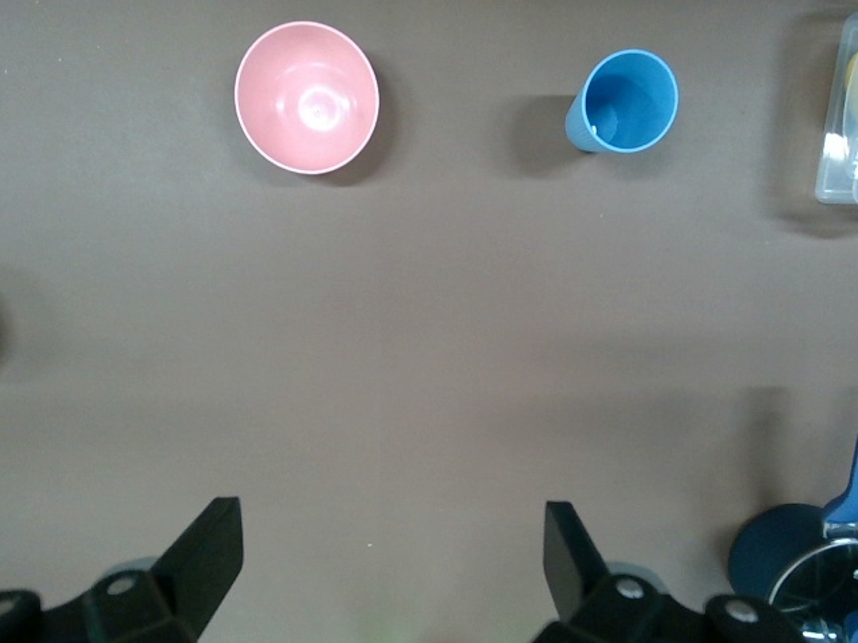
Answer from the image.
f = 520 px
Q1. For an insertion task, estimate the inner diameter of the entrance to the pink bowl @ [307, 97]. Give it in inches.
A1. 5

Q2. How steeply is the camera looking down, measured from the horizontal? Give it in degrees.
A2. 79

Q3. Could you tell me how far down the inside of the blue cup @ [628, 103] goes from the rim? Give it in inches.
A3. 4

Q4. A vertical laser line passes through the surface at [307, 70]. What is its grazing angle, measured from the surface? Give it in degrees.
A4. 64

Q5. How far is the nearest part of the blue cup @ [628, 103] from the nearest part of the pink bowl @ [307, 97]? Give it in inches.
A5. 7

